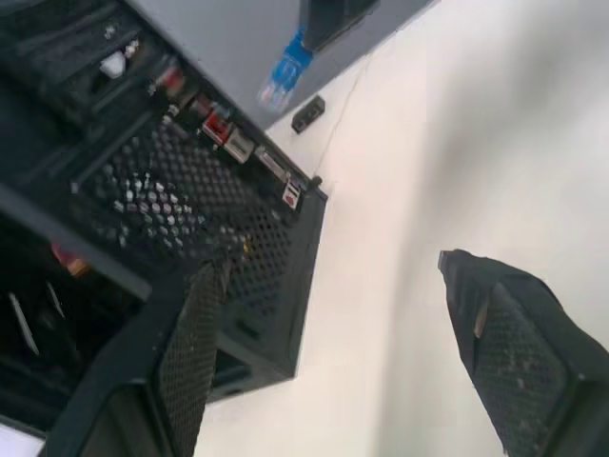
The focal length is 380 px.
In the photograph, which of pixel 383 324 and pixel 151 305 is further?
pixel 383 324

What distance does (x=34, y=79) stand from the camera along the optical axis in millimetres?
204

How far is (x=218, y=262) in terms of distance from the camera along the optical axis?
9.7 centimetres

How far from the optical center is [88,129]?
219 millimetres

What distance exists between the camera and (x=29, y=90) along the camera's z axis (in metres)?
0.20

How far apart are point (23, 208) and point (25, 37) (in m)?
0.11

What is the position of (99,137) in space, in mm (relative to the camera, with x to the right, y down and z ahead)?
(-123, -56, 222)

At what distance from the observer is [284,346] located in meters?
0.26

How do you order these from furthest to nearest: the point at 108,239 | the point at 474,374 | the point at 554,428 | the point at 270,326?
the point at 270,326 > the point at 108,239 > the point at 474,374 > the point at 554,428

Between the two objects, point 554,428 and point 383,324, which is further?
point 383,324

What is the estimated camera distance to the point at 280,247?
0.30 metres

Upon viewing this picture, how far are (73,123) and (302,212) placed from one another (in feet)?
0.60

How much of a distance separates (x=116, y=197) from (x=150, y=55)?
12.7cm

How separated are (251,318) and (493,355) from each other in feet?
0.64

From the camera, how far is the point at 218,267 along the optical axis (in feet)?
0.32

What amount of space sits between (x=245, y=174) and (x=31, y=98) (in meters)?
0.15

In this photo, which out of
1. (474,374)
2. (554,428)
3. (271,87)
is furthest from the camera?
(271,87)

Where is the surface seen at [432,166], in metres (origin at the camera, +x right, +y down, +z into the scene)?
(0.095, -0.048, 0.280)

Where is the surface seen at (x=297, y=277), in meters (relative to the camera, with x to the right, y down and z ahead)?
(-0.006, 0.037, 0.300)

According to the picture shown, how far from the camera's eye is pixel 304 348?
0.904 feet

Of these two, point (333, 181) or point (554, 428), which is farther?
point (333, 181)

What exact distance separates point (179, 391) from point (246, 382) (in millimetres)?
232

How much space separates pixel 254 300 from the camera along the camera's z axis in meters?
0.26
